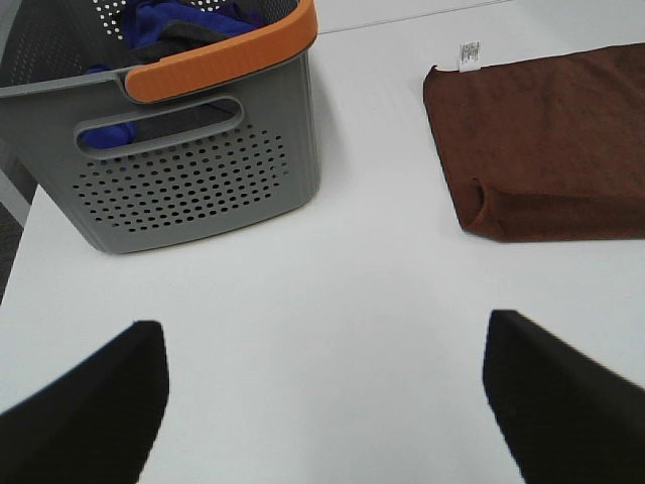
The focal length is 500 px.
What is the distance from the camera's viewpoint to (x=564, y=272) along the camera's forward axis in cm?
41.2

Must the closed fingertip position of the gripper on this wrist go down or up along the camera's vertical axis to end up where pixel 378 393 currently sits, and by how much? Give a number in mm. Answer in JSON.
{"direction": "down", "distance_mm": 94}

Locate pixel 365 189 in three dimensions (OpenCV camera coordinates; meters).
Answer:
(0.045, -0.031, 0.498)

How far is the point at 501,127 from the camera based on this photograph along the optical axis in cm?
53.6

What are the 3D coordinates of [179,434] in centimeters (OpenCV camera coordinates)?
(-10.0, 15.2, 35.7)

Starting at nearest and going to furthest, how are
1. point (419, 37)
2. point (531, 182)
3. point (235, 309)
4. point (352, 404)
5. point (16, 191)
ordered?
point (352, 404) → point (235, 309) → point (531, 182) → point (16, 191) → point (419, 37)

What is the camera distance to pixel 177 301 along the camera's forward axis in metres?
0.432

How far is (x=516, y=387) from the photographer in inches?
4.11

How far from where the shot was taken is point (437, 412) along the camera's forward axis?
348mm

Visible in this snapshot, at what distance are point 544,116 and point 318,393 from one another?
0.382m

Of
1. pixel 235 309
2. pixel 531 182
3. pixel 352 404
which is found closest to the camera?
pixel 352 404

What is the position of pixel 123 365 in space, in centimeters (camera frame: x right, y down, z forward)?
(-3.8, 2.8, 9.6)

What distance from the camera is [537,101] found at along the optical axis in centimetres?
55.8

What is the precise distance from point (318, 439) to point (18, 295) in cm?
30.5

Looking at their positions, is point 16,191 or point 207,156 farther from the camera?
point 16,191

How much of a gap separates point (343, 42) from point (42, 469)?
0.680 meters

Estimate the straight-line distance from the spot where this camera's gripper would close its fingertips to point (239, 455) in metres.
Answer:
0.264

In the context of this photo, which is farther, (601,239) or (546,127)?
(546,127)

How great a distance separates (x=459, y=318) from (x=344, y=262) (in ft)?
0.353

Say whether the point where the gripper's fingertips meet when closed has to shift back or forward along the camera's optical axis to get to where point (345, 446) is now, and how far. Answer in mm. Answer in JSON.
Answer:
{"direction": "forward", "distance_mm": 219}

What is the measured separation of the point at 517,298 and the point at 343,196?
0.186m

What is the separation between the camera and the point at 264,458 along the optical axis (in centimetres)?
34.1

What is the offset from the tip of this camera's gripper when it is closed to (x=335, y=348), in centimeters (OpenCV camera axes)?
(1.1, 6.8, 26.8)

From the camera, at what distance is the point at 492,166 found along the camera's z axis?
0.498 m

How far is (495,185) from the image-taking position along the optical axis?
48.1 centimetres

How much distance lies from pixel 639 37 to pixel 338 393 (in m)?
0.579

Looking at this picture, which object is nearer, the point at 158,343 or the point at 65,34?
the point at 158,343
